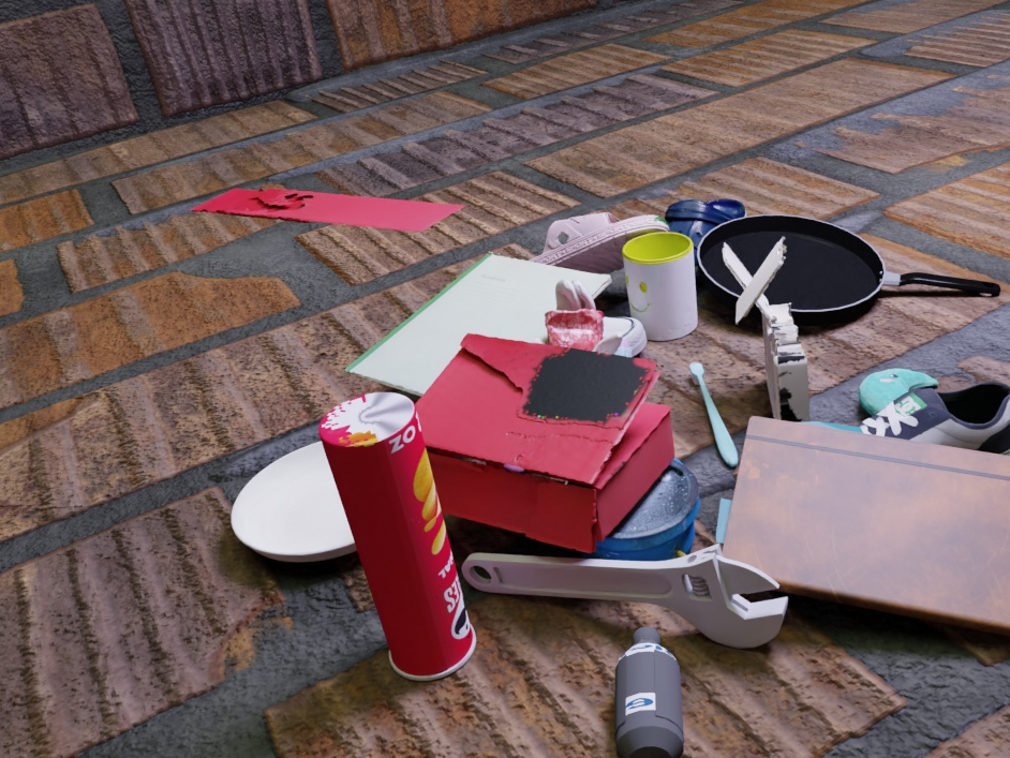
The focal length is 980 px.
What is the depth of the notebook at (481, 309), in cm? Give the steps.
Edges: (348, 371), (609, 278)
Physical size parallel to the image plane ≈ 30.1 cm
Size in the image = √((609 - 348)² + (371 - 278)²) = 277 px
Depth = focal length · physical size / size in the image = 980 · 30.1 / 277 = 106.5 cm
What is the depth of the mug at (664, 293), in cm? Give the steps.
Edges: (656, 232), (667, 340)
Physical size parallel to the image plane ≈ 13.0 cm
Size in the image = √((667 - 656)² + (340 - 232)²) = 109 px
Depth = focal length · physical size / size in the image = 980 · 13.0 / 109 = 116.9 cm
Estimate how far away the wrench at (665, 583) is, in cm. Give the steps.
Edges: (470, 555), (782, 622)
Physical size parallel to the image plane ≈ 25.0 cm
Size in the image = √((782 - 470)² + (622 - 555)²) = 319 px
Depth = focal length · physical size / size in the image = 980 · 25.0 / 319 = 76.8 cm
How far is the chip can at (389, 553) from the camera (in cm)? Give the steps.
Edges: (360, 395), (445, 676)
Physical size parallel to the image plane ≈ 21.7 cm
Size in the image = √((445 - 360)² + (676 - 395)²) = 294 px
Depth = focal length · physical size / size in the image = 980 · 21.7 / 294 = 72.3 cm
